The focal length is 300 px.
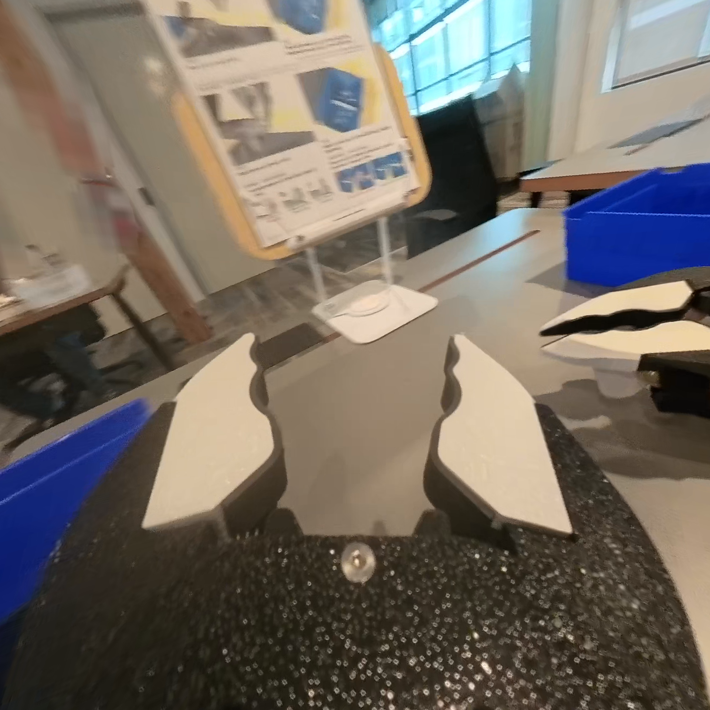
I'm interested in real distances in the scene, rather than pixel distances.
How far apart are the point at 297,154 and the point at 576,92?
14.874 feet

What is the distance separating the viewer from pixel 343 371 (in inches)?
16.83

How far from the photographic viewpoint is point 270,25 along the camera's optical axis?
39.4cm

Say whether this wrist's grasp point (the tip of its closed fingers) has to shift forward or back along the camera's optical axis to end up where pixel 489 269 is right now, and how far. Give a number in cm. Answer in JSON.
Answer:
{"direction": "forward", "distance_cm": 42.6}

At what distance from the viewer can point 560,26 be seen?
292.0 cm

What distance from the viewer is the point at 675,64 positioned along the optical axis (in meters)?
2.65

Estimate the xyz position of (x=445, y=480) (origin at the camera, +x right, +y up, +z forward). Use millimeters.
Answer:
(21, -29, 69)

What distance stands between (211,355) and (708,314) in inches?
25.49

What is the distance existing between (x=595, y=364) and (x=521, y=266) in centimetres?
39.5

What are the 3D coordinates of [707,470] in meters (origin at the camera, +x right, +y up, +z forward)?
(0.251, -0.082, 0.212)

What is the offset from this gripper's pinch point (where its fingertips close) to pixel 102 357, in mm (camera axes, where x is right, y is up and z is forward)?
(-2384, -32, 2669)

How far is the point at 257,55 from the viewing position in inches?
15.46

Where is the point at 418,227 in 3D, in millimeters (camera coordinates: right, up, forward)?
(227, 455, 1064)

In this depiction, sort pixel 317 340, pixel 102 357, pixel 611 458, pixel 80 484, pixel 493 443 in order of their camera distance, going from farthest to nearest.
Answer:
pixel 102 357 → pixel 317 340 → pixel 80 484 → pixel 611 458 → pixel 493 443

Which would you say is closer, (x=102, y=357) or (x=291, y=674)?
(x=291, y=674)

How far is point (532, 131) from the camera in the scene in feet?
11.32

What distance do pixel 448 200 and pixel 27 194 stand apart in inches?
139.26

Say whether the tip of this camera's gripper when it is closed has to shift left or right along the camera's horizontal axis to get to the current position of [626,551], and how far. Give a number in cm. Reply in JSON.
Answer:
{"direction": "right", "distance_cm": 5.0}

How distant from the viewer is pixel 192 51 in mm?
368

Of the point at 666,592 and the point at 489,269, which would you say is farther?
the point at 489,269

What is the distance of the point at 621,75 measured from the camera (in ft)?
9.72

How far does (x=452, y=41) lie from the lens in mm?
3993

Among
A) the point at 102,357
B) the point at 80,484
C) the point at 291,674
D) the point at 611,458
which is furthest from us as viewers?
the point at 102,357

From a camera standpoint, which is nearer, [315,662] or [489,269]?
[315,662]

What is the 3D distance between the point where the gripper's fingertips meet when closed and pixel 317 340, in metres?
0.38

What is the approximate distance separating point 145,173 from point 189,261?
857 mm

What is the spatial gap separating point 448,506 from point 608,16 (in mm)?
4881
